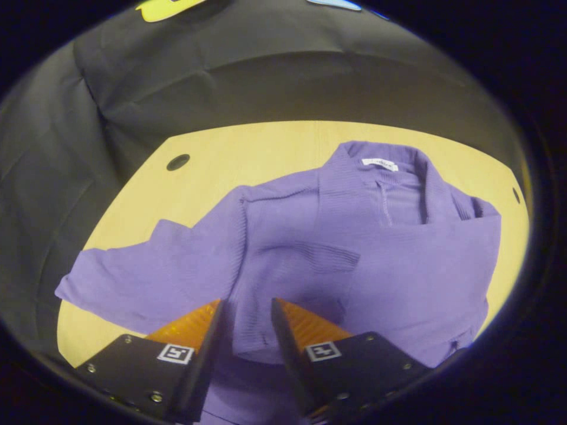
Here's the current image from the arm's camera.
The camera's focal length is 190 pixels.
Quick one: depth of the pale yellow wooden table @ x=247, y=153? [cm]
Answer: 30.6 cm
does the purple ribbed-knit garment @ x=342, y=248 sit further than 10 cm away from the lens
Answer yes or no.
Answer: Yes
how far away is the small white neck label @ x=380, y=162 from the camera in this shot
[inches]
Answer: 9.2 in
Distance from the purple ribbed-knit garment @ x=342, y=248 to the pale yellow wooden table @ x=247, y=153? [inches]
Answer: 9.2 in
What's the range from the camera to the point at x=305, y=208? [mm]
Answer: 203 mm
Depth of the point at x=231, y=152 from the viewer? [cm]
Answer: 31.6 cm
